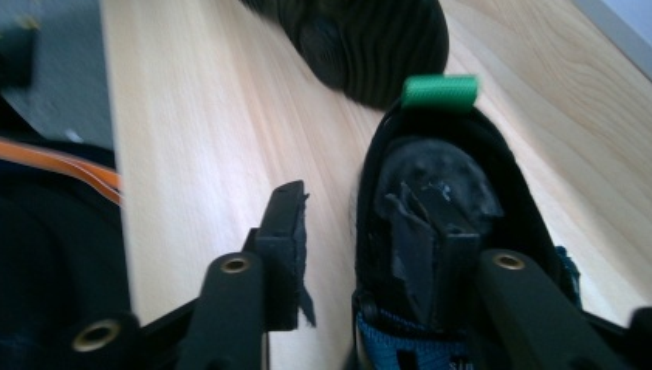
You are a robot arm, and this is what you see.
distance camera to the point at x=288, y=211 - 0.09 meters
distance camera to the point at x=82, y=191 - 0.26 meters
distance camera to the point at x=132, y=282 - 0.17 meters
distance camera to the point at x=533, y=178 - 0.18 meters
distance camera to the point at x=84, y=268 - 0.23 meters
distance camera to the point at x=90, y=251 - 0.23 meters
